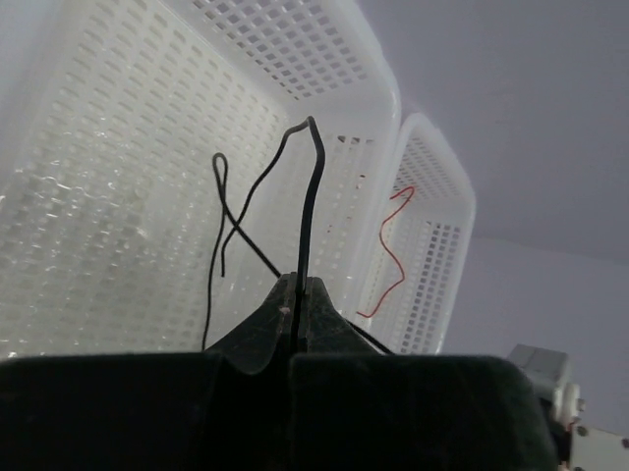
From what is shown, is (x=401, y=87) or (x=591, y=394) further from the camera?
(x=591, y=394)

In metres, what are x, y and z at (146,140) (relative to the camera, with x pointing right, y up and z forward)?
(-0.117, 0.069, 0.262)

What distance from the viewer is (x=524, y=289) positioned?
65.3 cm

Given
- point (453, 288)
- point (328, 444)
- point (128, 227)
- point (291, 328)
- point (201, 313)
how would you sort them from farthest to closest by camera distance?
point (453, 288) > point (201, 313) > point (128, 227) > point (291, 328) > point (328, 444)

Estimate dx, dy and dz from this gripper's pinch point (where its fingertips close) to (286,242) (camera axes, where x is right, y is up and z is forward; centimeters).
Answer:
(-2.2, 1.5, 19.4)

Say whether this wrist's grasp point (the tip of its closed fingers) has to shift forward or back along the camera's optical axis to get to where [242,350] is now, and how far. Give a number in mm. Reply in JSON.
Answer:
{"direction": "back", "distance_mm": 73}

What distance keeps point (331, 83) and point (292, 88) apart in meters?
0.04

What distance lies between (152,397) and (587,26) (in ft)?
0.96

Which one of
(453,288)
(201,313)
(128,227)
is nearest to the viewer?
(128,227)

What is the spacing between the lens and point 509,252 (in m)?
0.68

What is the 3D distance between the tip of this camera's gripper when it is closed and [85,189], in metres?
0.17

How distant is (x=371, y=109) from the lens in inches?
12.97

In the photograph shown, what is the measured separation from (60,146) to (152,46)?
0.09 meters

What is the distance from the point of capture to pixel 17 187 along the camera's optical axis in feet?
0.69

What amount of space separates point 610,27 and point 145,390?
11.64 inches

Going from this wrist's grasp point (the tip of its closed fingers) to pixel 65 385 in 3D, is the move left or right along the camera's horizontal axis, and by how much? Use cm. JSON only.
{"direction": "left", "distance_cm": 1.6}

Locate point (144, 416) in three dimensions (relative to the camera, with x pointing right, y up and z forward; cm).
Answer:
(-1.4, -1.4, 3.1)

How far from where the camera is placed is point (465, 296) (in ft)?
2.31

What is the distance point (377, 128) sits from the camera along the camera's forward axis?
33.3 cm

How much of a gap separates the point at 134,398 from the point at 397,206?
54.3 centimetres

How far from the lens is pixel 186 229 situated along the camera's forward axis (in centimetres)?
29.9

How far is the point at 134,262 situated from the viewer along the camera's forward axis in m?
0.27

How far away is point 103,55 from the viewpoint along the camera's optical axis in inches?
9.12

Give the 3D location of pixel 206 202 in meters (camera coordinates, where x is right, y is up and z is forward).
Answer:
(-0.089, 0.031, 0.310)

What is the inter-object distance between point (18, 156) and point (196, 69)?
132 mm

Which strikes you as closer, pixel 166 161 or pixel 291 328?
pixel 291 328

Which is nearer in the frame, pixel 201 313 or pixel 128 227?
pixel 128 227
